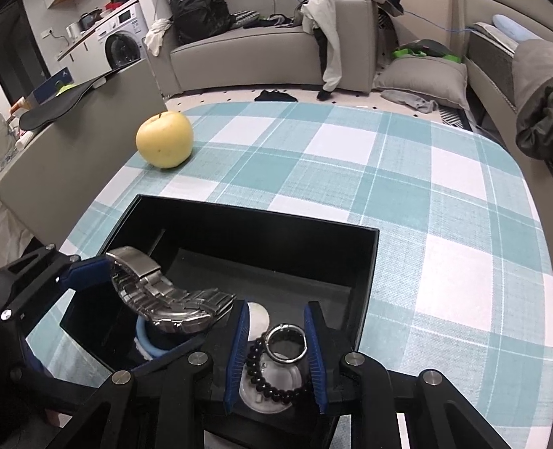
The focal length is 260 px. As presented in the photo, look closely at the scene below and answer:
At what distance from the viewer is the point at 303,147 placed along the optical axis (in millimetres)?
302

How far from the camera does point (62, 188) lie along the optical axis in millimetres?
307

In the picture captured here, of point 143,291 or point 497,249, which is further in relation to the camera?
point 497,249

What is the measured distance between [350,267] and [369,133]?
0.220 metres

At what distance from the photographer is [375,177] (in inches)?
10.00

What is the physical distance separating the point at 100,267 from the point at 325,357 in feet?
0.461

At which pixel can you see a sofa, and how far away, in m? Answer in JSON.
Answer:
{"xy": [263, 51], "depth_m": 1.076}

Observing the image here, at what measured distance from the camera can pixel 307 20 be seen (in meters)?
0.867

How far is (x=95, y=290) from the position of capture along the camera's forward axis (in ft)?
0.476

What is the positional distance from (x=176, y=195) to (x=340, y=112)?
0.255 metres

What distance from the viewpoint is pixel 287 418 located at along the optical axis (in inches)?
5.10

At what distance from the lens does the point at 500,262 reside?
168 millimetres

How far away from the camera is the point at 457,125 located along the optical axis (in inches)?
35.30

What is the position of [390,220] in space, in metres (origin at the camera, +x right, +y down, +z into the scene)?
(0.102, -0.005, 0.218)

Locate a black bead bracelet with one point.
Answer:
[275,384]

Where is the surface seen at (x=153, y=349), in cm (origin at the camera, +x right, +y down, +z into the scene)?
(-9.2, 9.2, 16.1)

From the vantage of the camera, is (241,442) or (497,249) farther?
(497,249)

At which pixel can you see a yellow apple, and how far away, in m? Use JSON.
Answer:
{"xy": [165, 139], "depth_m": 0.275}

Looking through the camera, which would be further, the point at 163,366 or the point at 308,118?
the point at 308,118

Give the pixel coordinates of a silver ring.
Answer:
(285,339)

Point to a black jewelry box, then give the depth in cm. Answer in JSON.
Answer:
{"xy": [245, 236], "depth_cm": 17.4}

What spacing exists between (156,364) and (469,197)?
0.986ft
